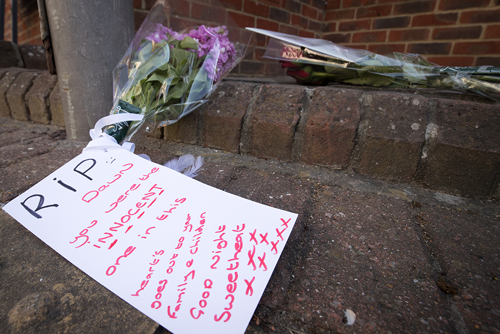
**How far into the scene is the white feather at column 186, row 165, counting from the camera? (in centimeters) Say it as you would aloud.**
forty-four centimetres

**how far is the red brick at column 331, row 127 from the white feather at column 186, row 165 in real life
(in centimeters) Say it as you would aloud.**
twenty-two centimetres

**The spot at pixel column 215, row 107 and the white ribbon at column 107, row 138: distance? (in centimeters) Say it as you would aloud.**
eighteen centimetres

**Depth reading at the white ribbon? (in centimeters) Say it as you would aloud.**
thirty-nine centimetres

**Okay, the spot at pixel column 238, row 205 versus the spot at pixel column 215, row 107: which one's closer to the camera?**
the spot at pixel column 238, row 205

**What distance is the spot at pixel column 258, row 104 from the camera at? (in centimeters) Say it as you would aloud.**
forty-eight centimetres

**How far is the red brick at column 331, row 127 from me, looking through this camera? (in centimeters) Say it as you would aloud.**
forty-four centimetres

**How far from the camera would you say the spot at pixel column 218, row 45 is? (in centimeters) Say it as you would aloud.**
forty-eight centimetres

